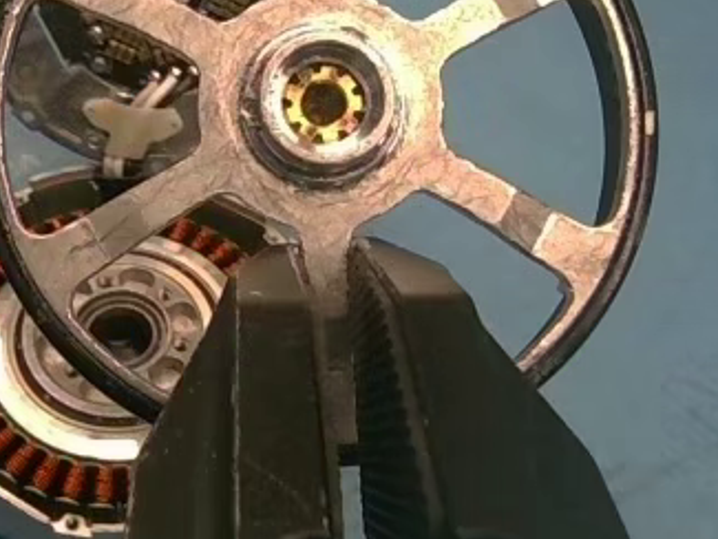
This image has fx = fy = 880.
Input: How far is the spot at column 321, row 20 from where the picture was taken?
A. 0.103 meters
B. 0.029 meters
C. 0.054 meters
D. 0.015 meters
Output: A. 0.103 meters
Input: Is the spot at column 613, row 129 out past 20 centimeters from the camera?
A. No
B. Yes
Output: A. No
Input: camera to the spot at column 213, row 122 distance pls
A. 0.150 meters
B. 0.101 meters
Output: B. 0.101 meters
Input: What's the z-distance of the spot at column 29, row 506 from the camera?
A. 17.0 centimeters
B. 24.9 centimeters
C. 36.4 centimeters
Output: A. 17.0 centimeters
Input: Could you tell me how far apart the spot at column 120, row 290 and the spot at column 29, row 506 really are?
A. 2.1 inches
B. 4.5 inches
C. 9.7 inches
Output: A. 2.1 inches
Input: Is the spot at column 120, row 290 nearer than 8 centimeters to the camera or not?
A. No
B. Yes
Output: A. No
